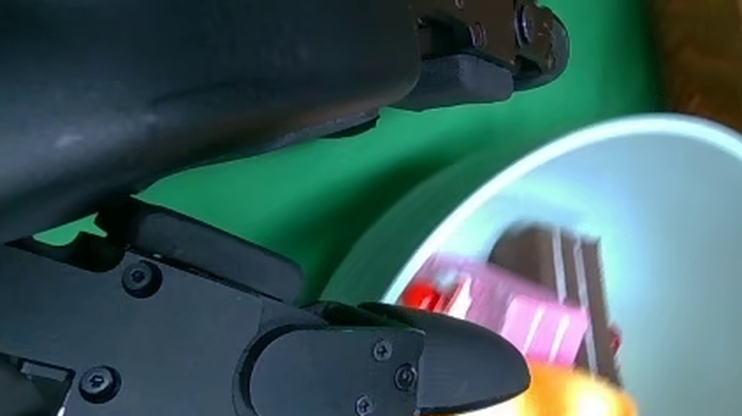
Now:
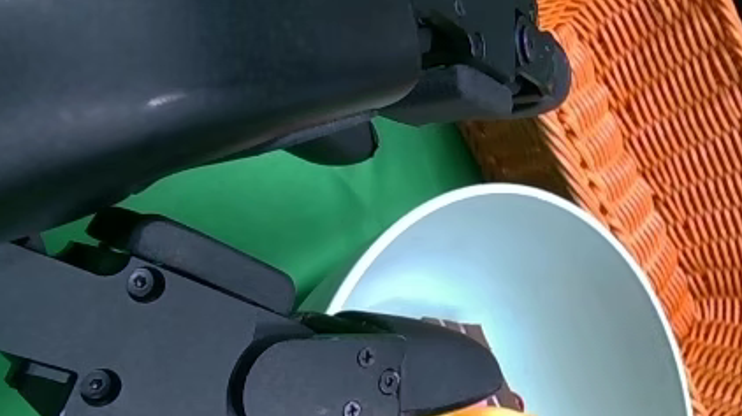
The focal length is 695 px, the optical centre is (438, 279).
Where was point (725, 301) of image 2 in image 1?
out of view
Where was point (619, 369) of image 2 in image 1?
out of view
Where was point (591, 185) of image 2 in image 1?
out of view
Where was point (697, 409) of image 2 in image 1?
out of view
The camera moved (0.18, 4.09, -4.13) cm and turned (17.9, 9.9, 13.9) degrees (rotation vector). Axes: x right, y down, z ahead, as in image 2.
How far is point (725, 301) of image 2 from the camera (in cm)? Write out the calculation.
Match in image 1: out of view, so can't triangulate
Depth by eye ≈ 45.9 cm
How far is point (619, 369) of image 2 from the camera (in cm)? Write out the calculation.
Match in image 1: out of view, so can't triangulate
Depth by eye ≈ 32.9 cm
